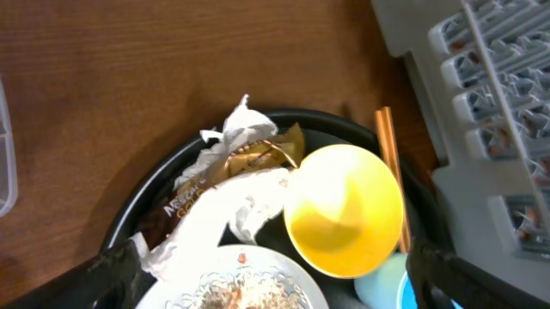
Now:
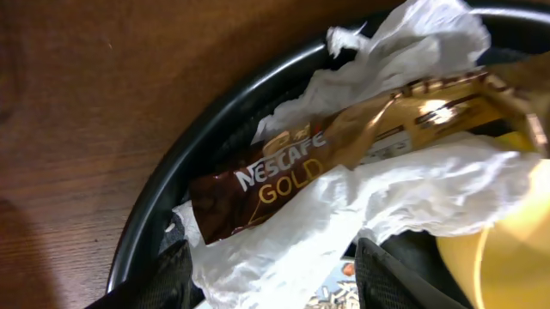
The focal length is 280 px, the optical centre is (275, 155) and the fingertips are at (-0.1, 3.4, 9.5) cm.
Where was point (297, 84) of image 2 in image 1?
[193, 158]
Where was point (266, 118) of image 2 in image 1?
[178, 177]
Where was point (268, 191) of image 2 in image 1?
[181, 212]
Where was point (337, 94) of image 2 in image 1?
[212, 159]
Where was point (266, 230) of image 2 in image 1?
[179, 224]
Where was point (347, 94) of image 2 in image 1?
[216, 158]
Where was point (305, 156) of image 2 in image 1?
[197, 189]
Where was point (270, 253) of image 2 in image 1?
[181, 233]
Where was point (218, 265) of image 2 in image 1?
[157, 253]
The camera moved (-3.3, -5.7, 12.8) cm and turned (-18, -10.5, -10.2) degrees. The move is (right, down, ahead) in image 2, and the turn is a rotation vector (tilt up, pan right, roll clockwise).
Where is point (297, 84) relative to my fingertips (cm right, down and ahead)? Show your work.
Match in image 1: (193, 158)
Lens distortion: small
Without the rotation = (193, 158) rotated by (18, 10.5, 10.2) degrees = (252, 58)
Parallax in x = 252 - 297 = -45 px
Pixels from centre = 252 - 275 = -23 px
Depth = (focal length · move right - pixels from centre · move ahead) / parallax = (280 · (-3.3) - (-23) · 12.8) / (-45) = (-924 - (-294.4)) / (-45) = -629.6 / (-45) = 14.0 cm
Right of the camera = (x - centre x) · depth / focal length = (297 - 275) · 14.0 / 280 = 1.1 cm
Down from the camera = (y - centre y) · depth / focal length = (84 - 155) · 14.0 / 280 = -3.5 cm
From the fingertips = (right, down, depth) - fingertips = (1.1, -3.5, 14.0) - (-0.1, 3.4, 9.5) = (1.2, -6.9, 4.5) cm
Would closing now pinch that exact spot? no
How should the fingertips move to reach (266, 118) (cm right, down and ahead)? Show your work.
Match in image 1: (178, 177)
Lens distortion: small
Without the rotation = (178, 177) rotated by (18, 10.5, 10.2) degrees = (236, 76)
Parallax in y = 76 - 118 = -42 px
Pixels from centre = 76 - 155 = -79 px
Depth = (focal length · move down - pixels from centre · move ahead) / parallax = (280 · (-5.7) - (-79) · 12.8) / (-42) = (-1596 - (-1011.2)) / (-42) = -584.8 / (-42) = 13.9 cm
Right of the camera = (x - centre x) · depth / focal length = (266 - 275) · 13.9 / 280 = -0.4 cm
Down from the camera = (y - centre y) · depth / focal length = (118 - 155) · 13.9 / 280 = -1.8 cm
From the fingertips = (right, down, depth) - fingertips = (-0.4, -1.8, 13.9) - (-0.1, 3.4, 9.5) = (-0.3, -5.2, 4.4) cm
Would closing now pinch that exact spot? no
